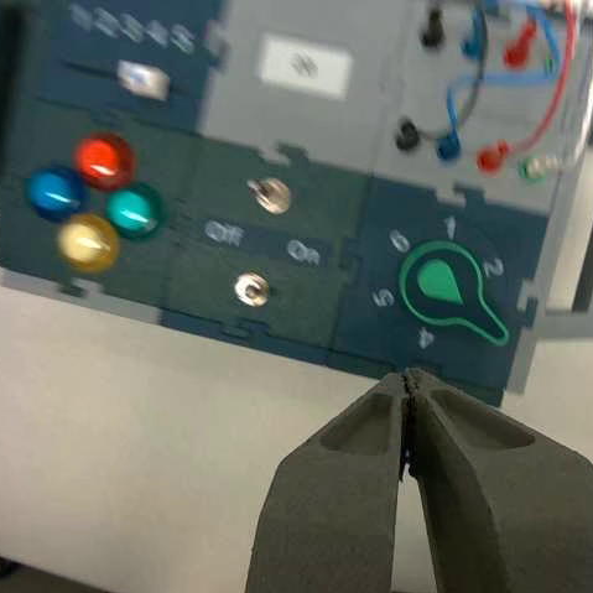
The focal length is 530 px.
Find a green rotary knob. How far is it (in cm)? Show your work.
Position in the image: (440, 280)
Opposite edges: (414, 315), (483, 285)
Size in the image = sqrt((483 - 414)**2 + (315 - 285)**2) = 75 px
Actual size ~ 3.8 cm
Distance = focal length * actual size / size in the image = 530 * 3.8 / 75 = 26.9 cm
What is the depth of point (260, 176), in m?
0.291
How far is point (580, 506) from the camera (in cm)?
7.2
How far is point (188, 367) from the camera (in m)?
0.388
